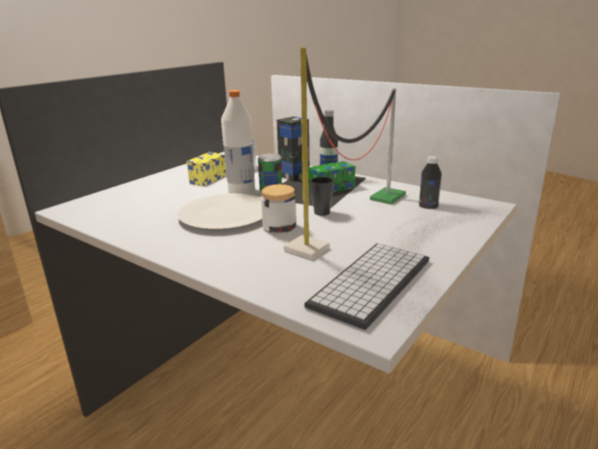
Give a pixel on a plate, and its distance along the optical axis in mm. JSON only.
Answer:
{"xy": [221, 211], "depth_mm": 1340}

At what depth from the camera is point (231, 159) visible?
141.3 cm

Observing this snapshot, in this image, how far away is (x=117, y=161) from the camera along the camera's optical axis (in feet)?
5.11

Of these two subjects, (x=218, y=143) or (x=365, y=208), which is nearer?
(x=365, y=208)

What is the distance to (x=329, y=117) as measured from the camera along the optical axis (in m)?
1.49

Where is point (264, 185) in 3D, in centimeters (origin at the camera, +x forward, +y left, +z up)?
(146.2, 10.8, 12.2)

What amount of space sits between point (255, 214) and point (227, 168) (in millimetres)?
219

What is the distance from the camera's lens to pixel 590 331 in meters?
2.07

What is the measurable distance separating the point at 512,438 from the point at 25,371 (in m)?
1.84

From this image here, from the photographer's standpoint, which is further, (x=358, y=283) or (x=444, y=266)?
(x=444, y=266)

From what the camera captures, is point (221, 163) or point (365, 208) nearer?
point (365, 208)

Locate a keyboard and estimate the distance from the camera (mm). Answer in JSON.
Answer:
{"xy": [367, 285], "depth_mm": 931}

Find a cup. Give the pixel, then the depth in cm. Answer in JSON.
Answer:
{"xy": [322, 194], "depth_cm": 126.9}

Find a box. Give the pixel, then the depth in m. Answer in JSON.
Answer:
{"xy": [336, 172], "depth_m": 1.448}

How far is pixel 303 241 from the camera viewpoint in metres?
1.12

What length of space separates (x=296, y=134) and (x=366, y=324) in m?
0.85

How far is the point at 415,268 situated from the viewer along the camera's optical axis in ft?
3.27

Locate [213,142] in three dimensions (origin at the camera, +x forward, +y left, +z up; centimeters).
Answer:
(188.4, 34.3, 32.9)

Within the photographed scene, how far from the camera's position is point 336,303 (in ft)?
2.87

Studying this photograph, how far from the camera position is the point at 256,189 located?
151.6 centimetres

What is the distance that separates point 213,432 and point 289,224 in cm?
86.1
